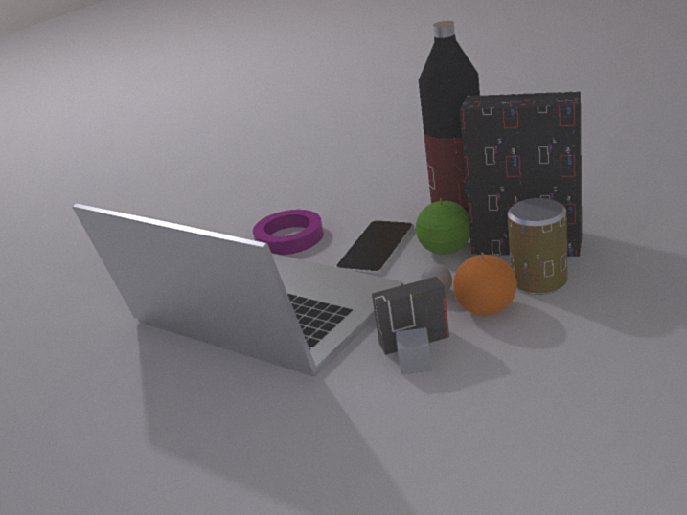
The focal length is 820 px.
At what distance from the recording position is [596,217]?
124.8cm

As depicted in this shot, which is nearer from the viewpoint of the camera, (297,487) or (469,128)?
(297,487)

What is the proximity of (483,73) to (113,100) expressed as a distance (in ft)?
3.23

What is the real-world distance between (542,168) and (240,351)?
1.544 feet

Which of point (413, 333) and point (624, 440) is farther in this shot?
point (413, 333)

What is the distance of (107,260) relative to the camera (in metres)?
1.10

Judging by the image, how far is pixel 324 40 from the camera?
2.44 m

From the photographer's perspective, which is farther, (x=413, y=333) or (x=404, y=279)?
(x=404, y=279)

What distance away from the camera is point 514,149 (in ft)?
3.62

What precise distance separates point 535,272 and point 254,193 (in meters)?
0.63

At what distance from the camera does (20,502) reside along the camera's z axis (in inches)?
34.86

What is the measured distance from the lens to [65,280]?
132.3 centimetres

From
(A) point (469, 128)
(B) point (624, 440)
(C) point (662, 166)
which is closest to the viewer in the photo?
(B) point (624, 440)

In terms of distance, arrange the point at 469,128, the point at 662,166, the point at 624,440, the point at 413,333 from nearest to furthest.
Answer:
the point at 624,440, the point at 413,333, the point at 469,128, the point at 662,166

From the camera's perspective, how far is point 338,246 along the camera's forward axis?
1.29 m

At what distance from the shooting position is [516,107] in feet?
3.52

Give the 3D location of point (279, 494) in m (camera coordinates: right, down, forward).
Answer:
(-0.065, 0.241, 0.839)

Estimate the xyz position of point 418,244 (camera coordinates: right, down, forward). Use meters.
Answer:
(0.114, -0.020, 1.256)

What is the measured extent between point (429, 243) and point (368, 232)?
0.466 feet

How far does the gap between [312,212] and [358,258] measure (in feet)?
0.54

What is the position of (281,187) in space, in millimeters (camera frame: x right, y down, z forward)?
(-116, -131, 1527)

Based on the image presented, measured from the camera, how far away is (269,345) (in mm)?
1009

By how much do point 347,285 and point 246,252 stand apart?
28.4cm
